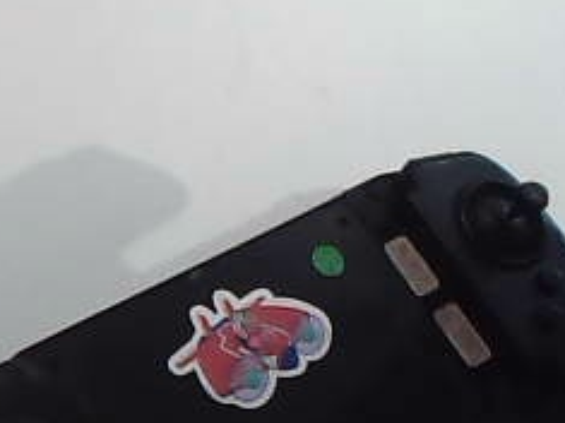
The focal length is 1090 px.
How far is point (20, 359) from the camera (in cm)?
29.3
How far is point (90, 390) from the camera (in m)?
0.293
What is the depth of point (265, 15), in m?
0.416
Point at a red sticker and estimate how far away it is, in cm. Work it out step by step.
Location: (258, 340)
Opposite edges: (193, 322), (303, 369)
Size in the image = sqrt((303 - 193)^2 + (369 - 322)^2) = 120 px
Physical size ≈ 3.5 cm
Distance = focal length * physical size / size in the image = 1090 * 3.5 / 120 = 31.8 cm
